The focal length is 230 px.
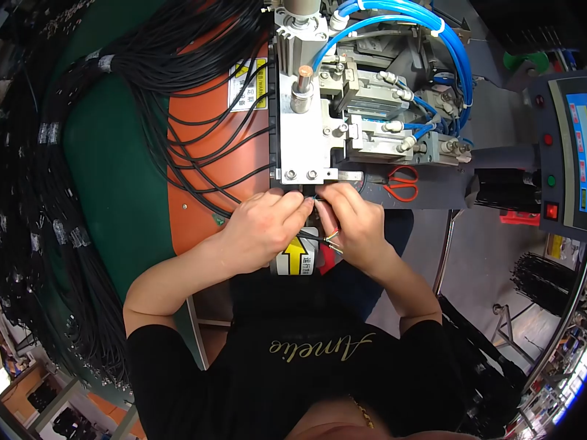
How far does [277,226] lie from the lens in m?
0.226

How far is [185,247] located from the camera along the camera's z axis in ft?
0.991

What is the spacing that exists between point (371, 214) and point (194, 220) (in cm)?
23.3

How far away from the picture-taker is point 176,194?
0.951 feet

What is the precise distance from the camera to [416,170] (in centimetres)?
41.2

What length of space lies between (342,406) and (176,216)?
32.2 cm

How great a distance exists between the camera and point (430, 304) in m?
0.300

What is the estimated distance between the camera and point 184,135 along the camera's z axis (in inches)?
10.70

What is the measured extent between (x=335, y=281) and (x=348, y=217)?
10.61 inches

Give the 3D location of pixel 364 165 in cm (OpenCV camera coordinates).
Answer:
(13.7, -10.3, 40.9)

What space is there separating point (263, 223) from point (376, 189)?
282 mm

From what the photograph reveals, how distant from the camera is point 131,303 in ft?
0.819

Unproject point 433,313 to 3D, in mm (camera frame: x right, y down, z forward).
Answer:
(237, 155, 300)

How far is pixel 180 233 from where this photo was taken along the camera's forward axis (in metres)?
0.299

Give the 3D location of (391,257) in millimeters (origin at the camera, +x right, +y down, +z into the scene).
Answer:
(132, 50, 280)

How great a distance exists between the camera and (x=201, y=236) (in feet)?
0.986

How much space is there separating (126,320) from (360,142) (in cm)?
39.3
